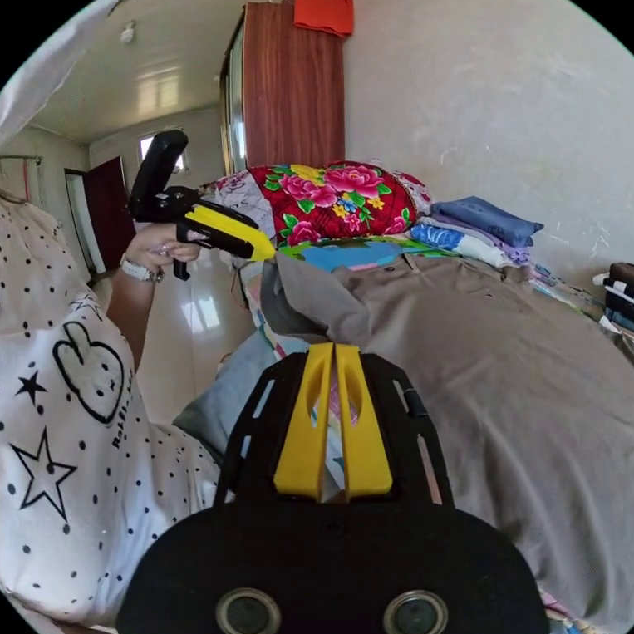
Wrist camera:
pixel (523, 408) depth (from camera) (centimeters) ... 21.3
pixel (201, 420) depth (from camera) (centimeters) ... 44.2
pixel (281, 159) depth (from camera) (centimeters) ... 142.9
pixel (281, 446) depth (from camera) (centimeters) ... 6.5
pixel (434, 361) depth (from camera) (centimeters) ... 31.2
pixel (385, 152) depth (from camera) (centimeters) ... 131.5
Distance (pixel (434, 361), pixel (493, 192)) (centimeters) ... 111.6
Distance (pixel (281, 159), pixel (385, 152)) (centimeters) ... 69.5
